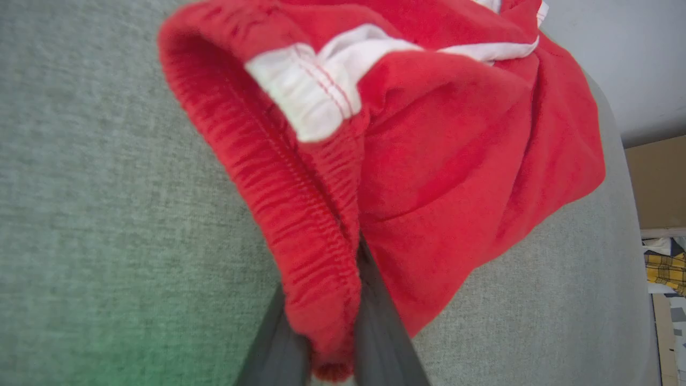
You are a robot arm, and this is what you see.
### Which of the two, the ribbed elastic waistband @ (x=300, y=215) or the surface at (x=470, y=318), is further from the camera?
surface at (x=470, y=318)

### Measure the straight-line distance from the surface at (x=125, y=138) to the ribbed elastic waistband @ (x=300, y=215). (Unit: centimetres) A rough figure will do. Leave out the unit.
6

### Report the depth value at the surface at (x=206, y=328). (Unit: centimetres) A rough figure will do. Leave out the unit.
8

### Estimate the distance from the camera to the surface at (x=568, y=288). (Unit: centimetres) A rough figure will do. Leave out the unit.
19

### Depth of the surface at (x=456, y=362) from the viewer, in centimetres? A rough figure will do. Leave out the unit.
13

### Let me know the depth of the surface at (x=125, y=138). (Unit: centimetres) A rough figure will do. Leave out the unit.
8

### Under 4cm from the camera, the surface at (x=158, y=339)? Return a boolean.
False

